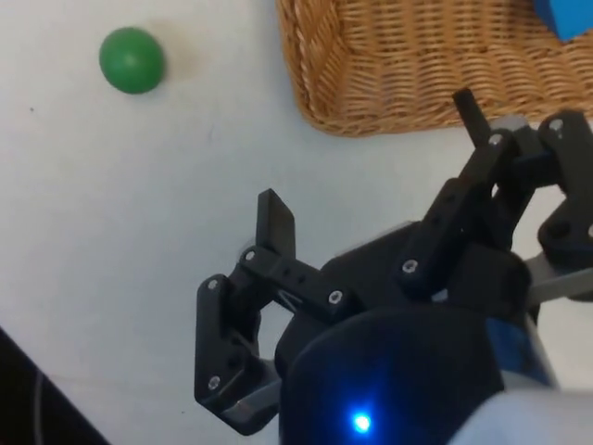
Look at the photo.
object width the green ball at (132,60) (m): 0.043
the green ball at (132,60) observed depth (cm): 37.5
